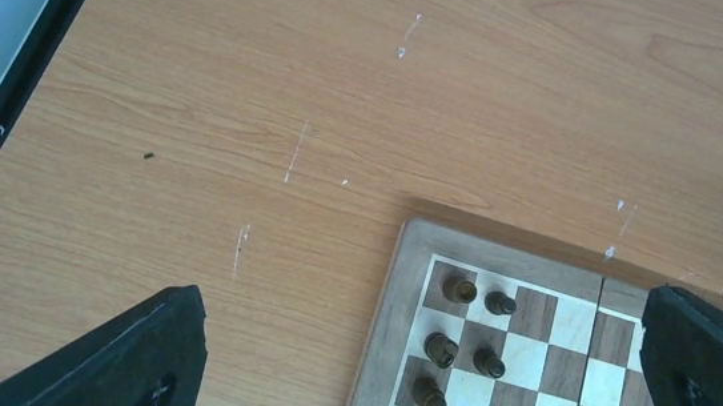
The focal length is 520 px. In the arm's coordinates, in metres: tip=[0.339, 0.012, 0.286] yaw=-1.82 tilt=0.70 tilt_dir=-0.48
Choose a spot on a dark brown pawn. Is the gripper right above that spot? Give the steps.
Dark brown pawn: pixel (440, 348)
Where the gripper would land: (349, 278)
Offset right in the image ≈ 0.051 m
Offset up in the image ≈ -0.039 m
Image right, in the arm's axes = (cos(yaw), sin(yaw)) = (cos(-1.82), sin(-1.82)) = (-0.247, -0.969)
Image up, in the arm's axes = (-sin(yaw), cos(yaw)) = (0.969, -0.247)
Move = offset right × image right + offset up × image up = 0.051 × (-0.247, -0.969) + (-0.039) × (0.969, -0.247) = (-0.050, -0.040) m
Goal = tip + move = (0.339, 0.012) + (-0.050, -0.040) = (0.289, -0.028) m
Distance to move = √((-0.050)² + (-0.040)²) = 0.064 m
Lined up (within 0.02 m)? 0.064 ≥ 0.02, so no
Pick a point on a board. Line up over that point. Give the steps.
Board: pixel (573, 392)
Where the gripper would land: (349, 278)
Offset right in the image ≈ 0.146 m
Offset up in the image ≈ -0.072 m
Image right, in the arm's axes = (cos(yaw), sin(yaw)) = (cos(-1.82), sin(-1.82)) = (-0.247, -0.969)
Image up, in the arm's axes = (-sin(yaw), cos(yaw)) = (0.969, -0.247)
Move = offset right × image right + offset up × image up = 0.146 × (-0.247, -0.969) + (-0.072) × (0.969, -0.247) = (-0.106, -0.124) m
Goal = tip + move = (0.339, 0.012) + (-0.106, -0.124) = (0.233, -0.112) m
Distance to move = √((-0.106)² + (-0.124)²) = 0.163 m
Lined up already (within 0.02 m)? 0.163 ≥ 0.02, so no
